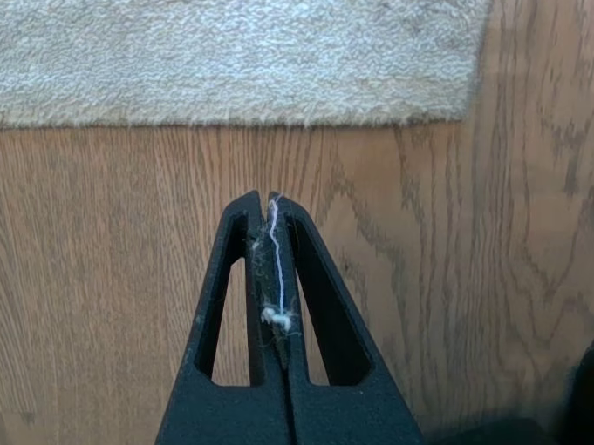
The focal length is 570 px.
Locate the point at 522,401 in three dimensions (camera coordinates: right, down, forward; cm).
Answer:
(20.7, 16.7, 55.8)

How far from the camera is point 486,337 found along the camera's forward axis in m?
0.53

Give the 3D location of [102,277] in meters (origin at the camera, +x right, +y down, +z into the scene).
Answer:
(-0.165, 0.047, 0.467)

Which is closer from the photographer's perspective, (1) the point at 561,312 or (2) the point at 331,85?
(2) the point at 331,85

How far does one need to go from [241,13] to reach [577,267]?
1.125 feet

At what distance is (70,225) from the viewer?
1.461 ft

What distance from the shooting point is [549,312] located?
0.52 metres

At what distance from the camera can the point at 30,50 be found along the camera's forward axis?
0.38 meters

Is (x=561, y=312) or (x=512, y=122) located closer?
(x=512, y=122)

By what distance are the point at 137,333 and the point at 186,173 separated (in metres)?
0.16

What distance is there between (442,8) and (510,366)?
32.2cm

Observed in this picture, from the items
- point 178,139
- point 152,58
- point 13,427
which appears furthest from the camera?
point 13,427

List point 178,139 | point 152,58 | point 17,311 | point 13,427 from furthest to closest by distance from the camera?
1. point 13,427
2. point 17,311
3. point 178,139
4. point 152,58

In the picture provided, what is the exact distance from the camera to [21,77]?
38.8 centimetres

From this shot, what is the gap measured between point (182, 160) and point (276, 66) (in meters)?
0.10

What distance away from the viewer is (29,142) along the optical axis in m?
0.42

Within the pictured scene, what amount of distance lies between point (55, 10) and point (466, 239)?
0.36 meters

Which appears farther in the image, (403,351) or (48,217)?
(403,351)

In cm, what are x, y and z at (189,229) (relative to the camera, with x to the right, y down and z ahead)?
(-8.8, 0.6, 45.8)

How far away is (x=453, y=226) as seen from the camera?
48.0cm

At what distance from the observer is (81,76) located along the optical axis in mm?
392

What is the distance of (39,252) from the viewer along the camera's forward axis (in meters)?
0.45
